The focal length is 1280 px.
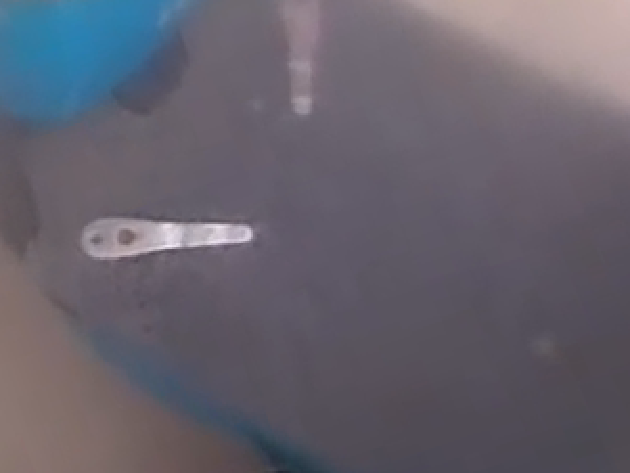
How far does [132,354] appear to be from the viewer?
745 mm

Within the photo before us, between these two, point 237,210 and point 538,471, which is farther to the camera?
point 237,210

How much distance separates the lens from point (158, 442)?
1017 mm

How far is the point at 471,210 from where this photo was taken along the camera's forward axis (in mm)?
749

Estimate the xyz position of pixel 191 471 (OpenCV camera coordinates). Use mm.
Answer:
(-96, 181, 997)

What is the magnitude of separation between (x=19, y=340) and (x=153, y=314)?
1.085 ft

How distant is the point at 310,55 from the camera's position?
0.788 m

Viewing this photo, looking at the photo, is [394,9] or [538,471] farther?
[394,9]

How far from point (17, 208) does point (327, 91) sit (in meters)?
0.200

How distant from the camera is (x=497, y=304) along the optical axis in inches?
28.21

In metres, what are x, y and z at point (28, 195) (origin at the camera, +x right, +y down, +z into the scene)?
(-0.162, -0.023, 0.712)

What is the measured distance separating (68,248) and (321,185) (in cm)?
15.2

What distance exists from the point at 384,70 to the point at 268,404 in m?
0.217

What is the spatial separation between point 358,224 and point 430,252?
4.4 cm

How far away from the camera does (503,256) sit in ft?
2.403

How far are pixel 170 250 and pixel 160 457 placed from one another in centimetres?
31.9

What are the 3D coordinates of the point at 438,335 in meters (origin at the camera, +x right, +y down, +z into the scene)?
(0.067, 0.054, 0.712)

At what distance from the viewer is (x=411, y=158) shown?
0.764 m

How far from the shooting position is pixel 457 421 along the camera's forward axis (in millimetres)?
695

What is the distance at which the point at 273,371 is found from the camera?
0.733m
